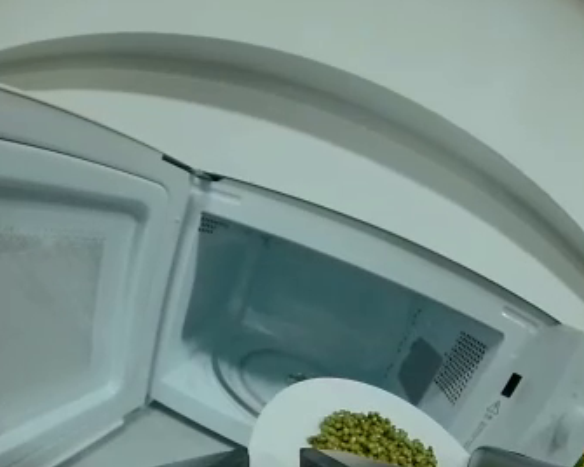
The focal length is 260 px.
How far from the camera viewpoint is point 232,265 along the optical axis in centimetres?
39.6

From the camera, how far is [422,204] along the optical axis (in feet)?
0.635

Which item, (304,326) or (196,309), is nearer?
(196,309)

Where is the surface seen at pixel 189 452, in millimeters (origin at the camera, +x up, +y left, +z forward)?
(-205, 101, 183)

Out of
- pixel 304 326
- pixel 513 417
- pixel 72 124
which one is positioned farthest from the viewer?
pixel 304 326

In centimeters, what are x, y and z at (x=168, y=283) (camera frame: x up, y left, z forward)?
(-3.9, 10.8, 21.4)

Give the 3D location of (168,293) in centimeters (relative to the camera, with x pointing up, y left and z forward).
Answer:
(-4.9, 11.1, 21.8)

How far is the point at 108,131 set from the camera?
132 millimetres

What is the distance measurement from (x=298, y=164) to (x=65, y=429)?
27.5cm

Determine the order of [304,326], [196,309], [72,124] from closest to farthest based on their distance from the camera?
[72,124], [196,309], [304,326]

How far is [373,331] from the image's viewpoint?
1.422 feet

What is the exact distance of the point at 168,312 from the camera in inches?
8.71

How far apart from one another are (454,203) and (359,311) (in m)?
0.299

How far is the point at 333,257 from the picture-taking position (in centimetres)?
20.3

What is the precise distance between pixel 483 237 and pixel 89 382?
13.02 inches

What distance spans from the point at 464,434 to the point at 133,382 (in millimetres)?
315

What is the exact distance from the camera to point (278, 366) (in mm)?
343

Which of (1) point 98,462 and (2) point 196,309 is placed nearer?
(1) point 98,462

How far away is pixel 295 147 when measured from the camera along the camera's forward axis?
0.214 metres

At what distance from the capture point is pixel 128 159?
0.493 ft

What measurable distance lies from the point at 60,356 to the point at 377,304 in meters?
0.441

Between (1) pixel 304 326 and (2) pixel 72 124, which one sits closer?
(2) pixel 72 124

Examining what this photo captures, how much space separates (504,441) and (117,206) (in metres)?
0.358
